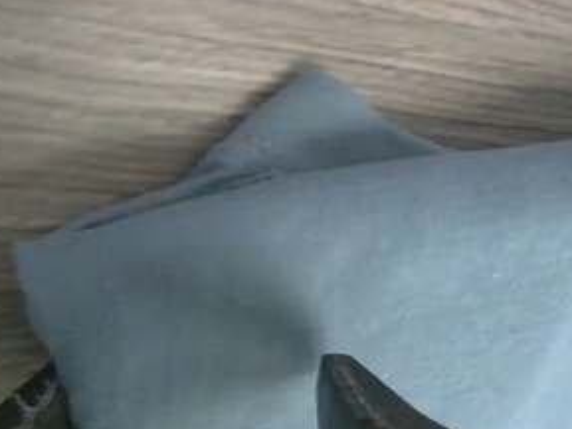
range offset pixel (466, 398) behind pixel (185, 87) - 4.6 cm
range offset pixel (503, 400) behind pixel (111, 370) - 6.4 cm
range offset pixel (491, 372) behind pixel (194, 307) - 5.1 cm
